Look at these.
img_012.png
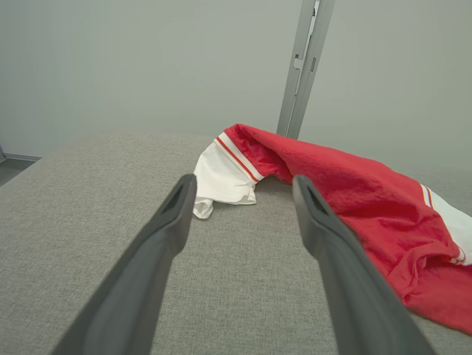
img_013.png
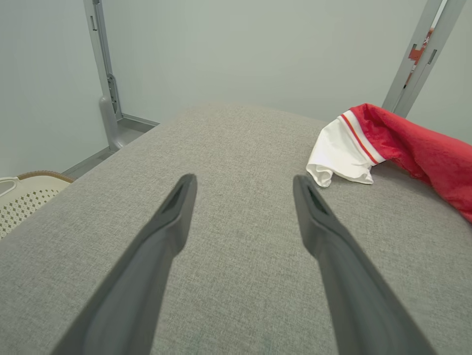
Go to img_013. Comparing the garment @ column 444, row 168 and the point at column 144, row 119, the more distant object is the point at column 144, row 119.
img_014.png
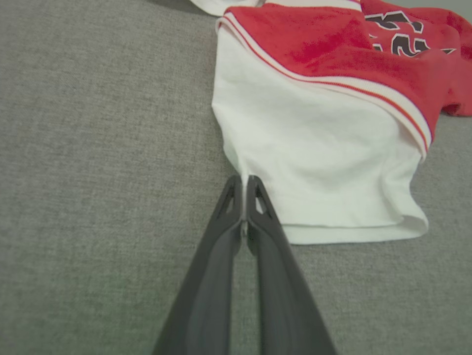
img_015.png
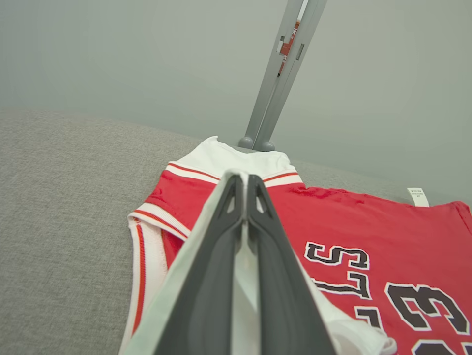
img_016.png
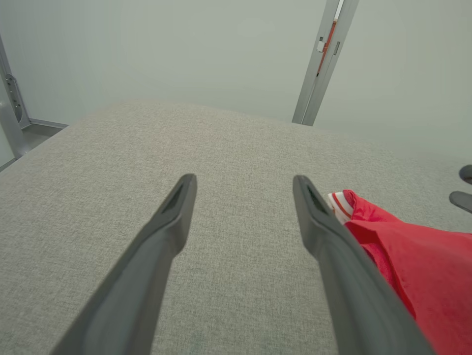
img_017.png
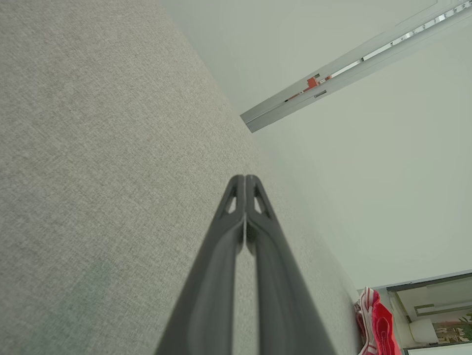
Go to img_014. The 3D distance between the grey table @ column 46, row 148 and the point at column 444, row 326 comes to 20.9 cm.
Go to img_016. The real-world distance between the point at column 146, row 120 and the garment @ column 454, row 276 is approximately 41.8 cm.
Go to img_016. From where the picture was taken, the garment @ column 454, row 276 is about 17.3 cm away.
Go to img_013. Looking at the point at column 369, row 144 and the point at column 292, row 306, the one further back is the point at column 369, row 144.
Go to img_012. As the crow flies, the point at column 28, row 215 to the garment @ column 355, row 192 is 35.7 cm.
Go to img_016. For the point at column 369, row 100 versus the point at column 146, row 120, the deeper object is the point at column 369, row 100.
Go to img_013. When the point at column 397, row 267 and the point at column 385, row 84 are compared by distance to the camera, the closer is the point at column 397, row 267.
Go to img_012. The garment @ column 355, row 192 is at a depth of 26.5 cm.
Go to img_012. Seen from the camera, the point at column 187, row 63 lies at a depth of 66.6 cm.
